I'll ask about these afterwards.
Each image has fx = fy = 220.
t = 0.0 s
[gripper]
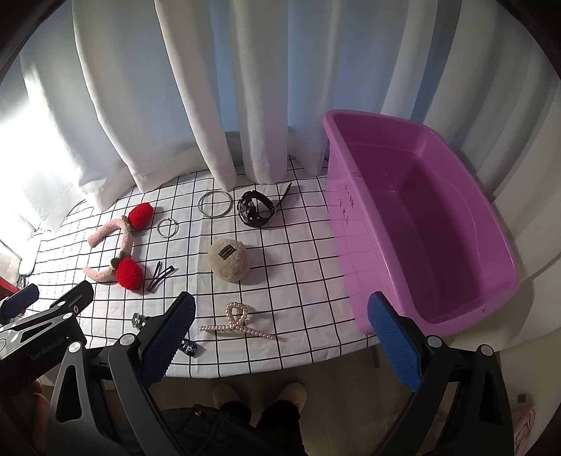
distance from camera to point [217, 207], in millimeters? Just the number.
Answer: 436
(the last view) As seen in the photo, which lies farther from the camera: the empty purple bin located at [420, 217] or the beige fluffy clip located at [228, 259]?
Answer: empty purple bin
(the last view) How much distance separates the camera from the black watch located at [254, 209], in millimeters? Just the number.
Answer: 378
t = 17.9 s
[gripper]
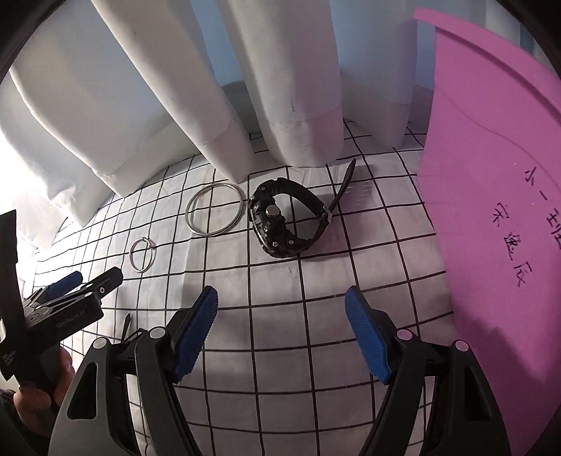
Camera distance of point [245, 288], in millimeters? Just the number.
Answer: 192
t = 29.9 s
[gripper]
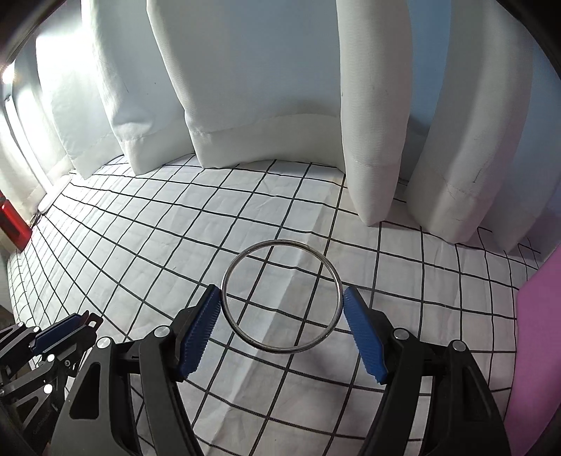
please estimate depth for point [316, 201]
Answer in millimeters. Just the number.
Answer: 217
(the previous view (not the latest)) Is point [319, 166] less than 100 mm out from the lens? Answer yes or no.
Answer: No.
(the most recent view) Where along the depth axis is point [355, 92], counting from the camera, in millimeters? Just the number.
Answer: 117
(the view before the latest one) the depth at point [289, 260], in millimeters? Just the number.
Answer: 197
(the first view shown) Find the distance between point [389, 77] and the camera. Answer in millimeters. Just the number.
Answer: 292
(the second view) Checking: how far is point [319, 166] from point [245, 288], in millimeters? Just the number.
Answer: 159
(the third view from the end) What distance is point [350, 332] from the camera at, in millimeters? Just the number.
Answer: 318
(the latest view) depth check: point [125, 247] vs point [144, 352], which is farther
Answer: point [125, 247]
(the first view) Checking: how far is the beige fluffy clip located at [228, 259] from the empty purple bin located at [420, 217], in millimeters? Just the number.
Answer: 401
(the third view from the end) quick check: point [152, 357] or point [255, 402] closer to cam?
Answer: point [152, 357]
